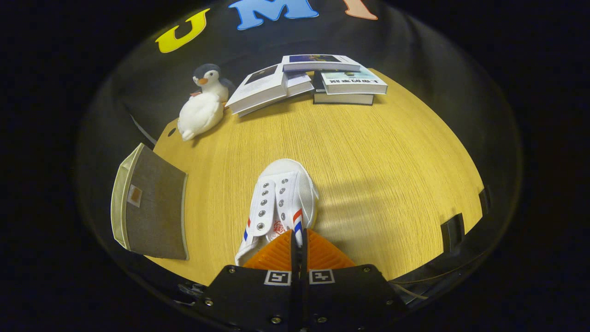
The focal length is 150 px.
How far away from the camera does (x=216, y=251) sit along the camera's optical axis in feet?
0.767

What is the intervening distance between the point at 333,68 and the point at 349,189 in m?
0.389

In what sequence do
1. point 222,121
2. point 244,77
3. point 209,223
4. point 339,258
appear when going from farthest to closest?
point 244,77 > point 222,121 > point 209,223 > point 339,258

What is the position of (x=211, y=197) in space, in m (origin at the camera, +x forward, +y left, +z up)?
(0.294, 0.196, -0.064)

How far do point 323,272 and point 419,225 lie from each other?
233 millimetres

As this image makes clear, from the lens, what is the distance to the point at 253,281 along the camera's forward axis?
59mm

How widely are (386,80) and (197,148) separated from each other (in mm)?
699

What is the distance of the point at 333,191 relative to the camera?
252 mm

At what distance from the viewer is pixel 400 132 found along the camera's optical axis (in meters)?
0.279

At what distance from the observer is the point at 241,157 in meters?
0.326

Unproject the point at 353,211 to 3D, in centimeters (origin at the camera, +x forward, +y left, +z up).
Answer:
(22.9, -8.9, -7.4)

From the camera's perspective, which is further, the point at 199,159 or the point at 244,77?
the point at 244,77

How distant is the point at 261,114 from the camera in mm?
386

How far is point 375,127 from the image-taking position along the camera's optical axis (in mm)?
297

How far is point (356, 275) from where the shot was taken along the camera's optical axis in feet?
0.201

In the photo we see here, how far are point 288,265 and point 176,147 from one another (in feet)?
1.959

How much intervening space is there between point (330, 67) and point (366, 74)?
0.348ft

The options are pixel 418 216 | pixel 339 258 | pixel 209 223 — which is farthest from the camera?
pixel 209 223

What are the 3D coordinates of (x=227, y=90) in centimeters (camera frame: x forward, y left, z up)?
(43.2, 26.2, 34.4)

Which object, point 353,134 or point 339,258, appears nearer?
point 339,258

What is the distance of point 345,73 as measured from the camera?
1.085 ft

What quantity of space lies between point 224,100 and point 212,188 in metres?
0.372

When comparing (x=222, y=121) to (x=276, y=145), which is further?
(x=222, y=121)
